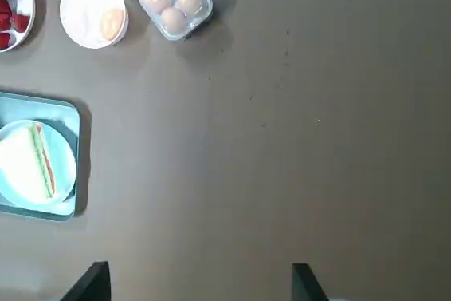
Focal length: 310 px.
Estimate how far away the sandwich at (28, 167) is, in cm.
56.1
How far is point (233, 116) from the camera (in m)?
0.583
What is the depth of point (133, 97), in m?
0.593
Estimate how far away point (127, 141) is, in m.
0.610
